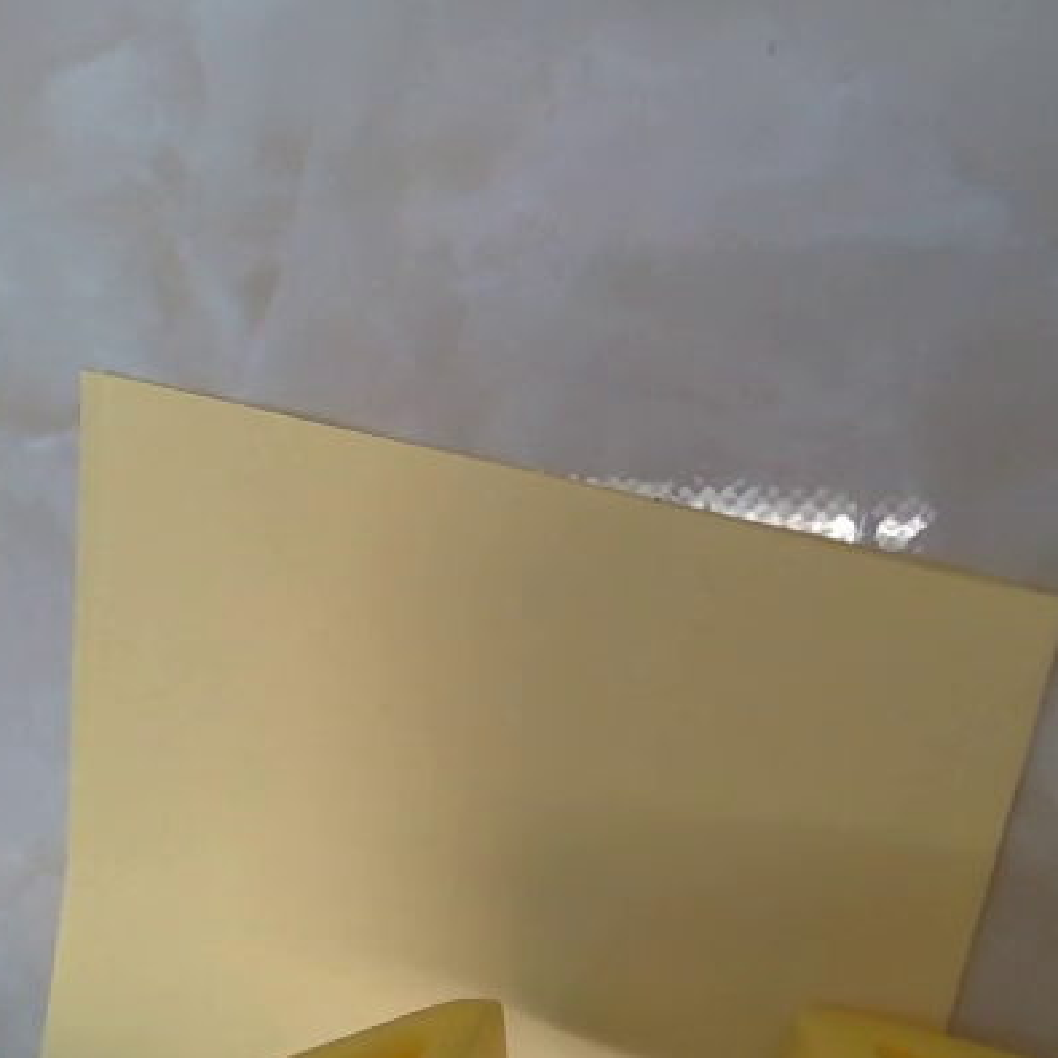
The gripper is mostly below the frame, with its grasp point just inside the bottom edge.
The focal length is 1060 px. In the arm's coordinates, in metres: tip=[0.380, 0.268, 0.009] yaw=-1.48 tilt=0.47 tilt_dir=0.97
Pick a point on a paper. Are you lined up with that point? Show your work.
Paper: pixel (518, 748)
Where the gripper would land: (663, 1043)
Offset right in the image ≈ -0.013 m
Offset up in the image ≈ 0.026 m
Image right, in the arm's axes = (cos(yaw), sin(yaw)) = (cos(-1.48), sin(-1.48)) = (0.091, -0.996)
Image up, in the arm's axes = (-sin(yaw), cos(yaw)) = (0.996, 0.091)
Move = offset right × image right + offset up × image up = -0.013 × (0.091, -0.996) + 0.026 × (0.996, 0.091) = (0.025, 0.015) m
New position = tip + move = (0.380, 0.268) + (0.025, 0.015) = (0.405, 0.283) m
Distance to move = √(0.025² + 0.015²) = 0.029 m
Lined up (within 0.02 m)? 0.029 ≥ 0.02, so no
